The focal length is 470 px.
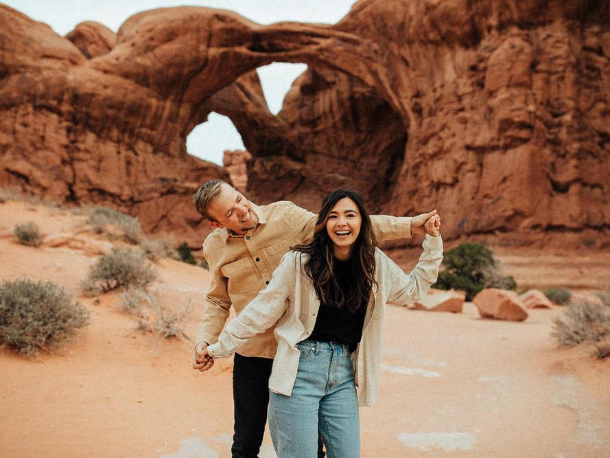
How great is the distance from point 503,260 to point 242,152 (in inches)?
1276

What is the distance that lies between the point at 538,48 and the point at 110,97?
54.8ft

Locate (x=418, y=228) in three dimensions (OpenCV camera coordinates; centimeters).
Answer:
(51, 0, 214)

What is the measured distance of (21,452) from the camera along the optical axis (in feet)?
8.43

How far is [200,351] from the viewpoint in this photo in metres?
2.02

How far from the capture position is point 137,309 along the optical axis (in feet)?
18.7

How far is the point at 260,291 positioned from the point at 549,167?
16344mm

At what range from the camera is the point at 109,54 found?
67.4 ft

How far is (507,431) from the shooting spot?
11.1 feet

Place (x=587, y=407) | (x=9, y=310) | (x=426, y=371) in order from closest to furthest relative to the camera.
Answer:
(x=587, y=407), (x=9, y=310), (x=426, y=371)

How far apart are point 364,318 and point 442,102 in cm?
1795

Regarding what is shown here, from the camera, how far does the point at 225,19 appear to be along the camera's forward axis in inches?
805

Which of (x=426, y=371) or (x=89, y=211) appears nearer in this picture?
(x=426, y=371)

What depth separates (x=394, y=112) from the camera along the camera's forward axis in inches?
1025

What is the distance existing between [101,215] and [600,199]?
1534 centimetres

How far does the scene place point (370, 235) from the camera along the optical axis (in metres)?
2.03

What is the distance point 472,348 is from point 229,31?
18.3 m

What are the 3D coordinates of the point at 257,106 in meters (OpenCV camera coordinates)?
(-2.73, -7.08, 27.42)

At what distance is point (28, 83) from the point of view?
19011 millimetres

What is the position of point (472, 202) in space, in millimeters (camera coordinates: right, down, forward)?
(6000, -960, 16959)

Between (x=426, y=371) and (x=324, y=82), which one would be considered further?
(x=324, y=82)

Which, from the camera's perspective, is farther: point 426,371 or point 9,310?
point 426,371

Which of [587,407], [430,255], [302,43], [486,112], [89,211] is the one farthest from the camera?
[302,43]
